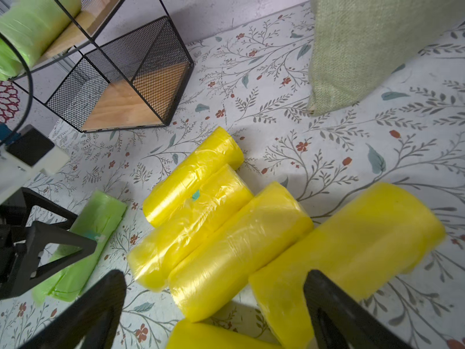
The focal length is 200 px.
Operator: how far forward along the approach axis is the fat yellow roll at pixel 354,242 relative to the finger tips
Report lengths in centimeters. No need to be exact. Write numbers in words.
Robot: four centimetres
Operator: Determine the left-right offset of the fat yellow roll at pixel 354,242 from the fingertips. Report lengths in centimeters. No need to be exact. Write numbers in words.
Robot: ten centimetres to the right
